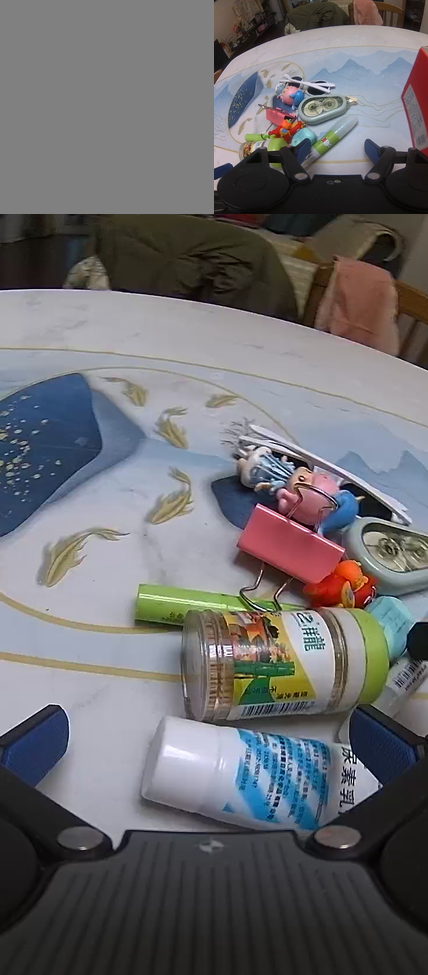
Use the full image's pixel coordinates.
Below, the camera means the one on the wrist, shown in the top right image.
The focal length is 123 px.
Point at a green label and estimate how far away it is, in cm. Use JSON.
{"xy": [334, 136], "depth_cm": 16.9}
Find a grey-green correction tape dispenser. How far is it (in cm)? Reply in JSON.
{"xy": [322, 108], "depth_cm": 19.7}
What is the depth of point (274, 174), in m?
0.053
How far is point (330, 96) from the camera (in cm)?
20.7
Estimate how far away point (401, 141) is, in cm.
16.9
